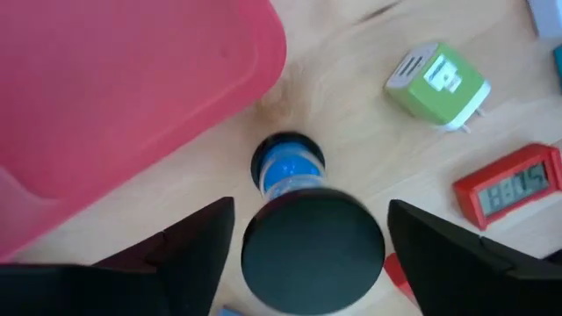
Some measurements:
Q: Estimate the true distance between the upright black-capped bottle at (x=302, y=223) and the red clock rectangle at (x=515, y=183). Measure in centimeters.
A: 18.3
Q: Given the red clock rectangle at (x=515, y=183) and the green-and-white plug block at (x=439, y=83), return the one closer to the camera.
A: green-and-white plug block
Q: is the upright black-capped bottle at (x=302, y=223) nearer to camera compared to the spot at pixel (x=171, y=47)
A: yes
Q: Depth to the spot at pixel (x=178, y=146), please. Measure in centimeters.
A: 17.5
Q: How much distance lies between the green-and-white plug block at (x=439, y=83) and the spot at pixel (x=179, y=214), point to point, in centimeters?
A: 17.3
